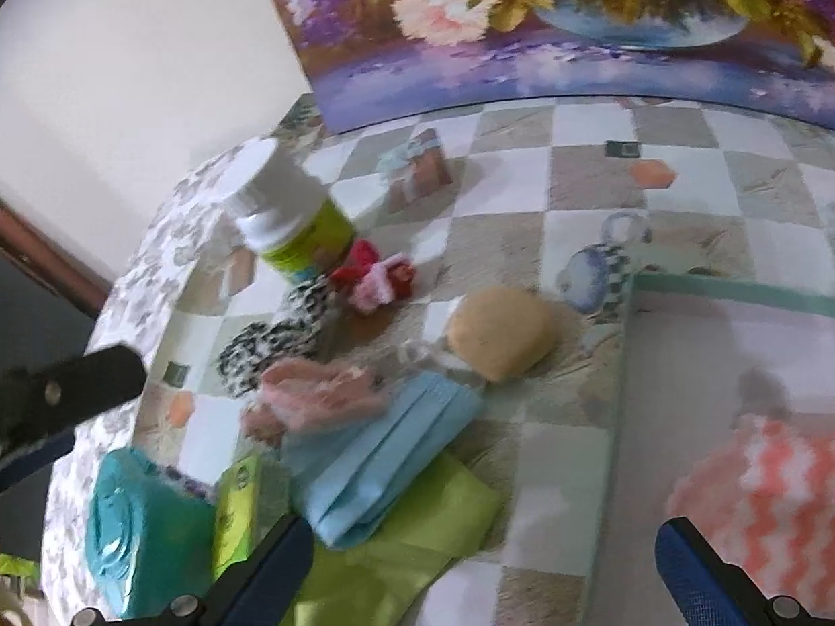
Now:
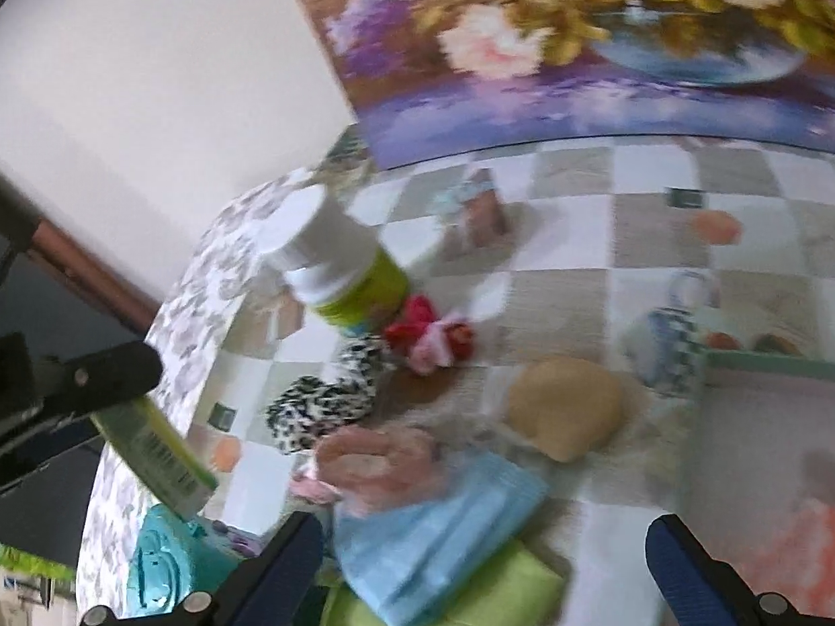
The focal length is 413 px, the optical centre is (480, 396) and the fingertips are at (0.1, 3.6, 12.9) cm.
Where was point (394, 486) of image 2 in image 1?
[334, 403]
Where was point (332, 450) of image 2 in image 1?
[278, 375]
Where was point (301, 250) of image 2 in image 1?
[252, 195]
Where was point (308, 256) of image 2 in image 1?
[258, 202]
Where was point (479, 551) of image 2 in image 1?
[415, 461]
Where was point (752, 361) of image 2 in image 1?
[682, 283]
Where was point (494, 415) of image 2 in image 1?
[433, 345]
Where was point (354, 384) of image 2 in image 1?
[300, 322]
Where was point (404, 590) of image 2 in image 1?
[340, 502]
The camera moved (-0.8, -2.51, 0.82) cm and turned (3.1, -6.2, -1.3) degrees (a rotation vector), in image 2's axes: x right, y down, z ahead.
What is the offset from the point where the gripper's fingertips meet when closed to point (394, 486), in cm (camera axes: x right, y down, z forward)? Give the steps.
Match in image 1: (334, 403)
Lens distortion: small
With the camera's turn undone = (334, 403) rotated by (-3.1, 6.2, 1.3) degrees = (382, 422)
Parallax in y = 422 − 486 = -64 px
Pixels from centre = 422 − 396 = 26 px
Depth = (focal length × move down − pixels from centre × move ahead) / parallax = (413 × (-2.51) − 26 × 0.82) / (-64) = (-1036.63 − 21.32) / (-64) = -1057.95 / (-64) = 16.5 cm
Right of the camera ≈ -3.6 cm
Down from the camera ≈ 3.7 cm
From the fingertips = (right, down, depth) − fingertips = (-3.6, 3.7, 16.5) − (0.1, 3.6, 12.9) = (-3.7, 0.1, 3.6) cm
Between the fingers? no
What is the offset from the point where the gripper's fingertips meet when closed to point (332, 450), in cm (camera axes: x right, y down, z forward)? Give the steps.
Match in image 1: (278, 375)
Lens distortion: too large to triangulate
Estimated depth ≈ 17.3 cm
Right of the camera ≈ -6.5 cm
Down from the camera ≈ 2.4 cm
From the fingertips = (right, down, depth) − fingertips = (-6.5, 2.4, 17.3) − (0.1, 3.6, 12.9) = (-6.6, -1.2, 4.4) cm
Between the fingers? no
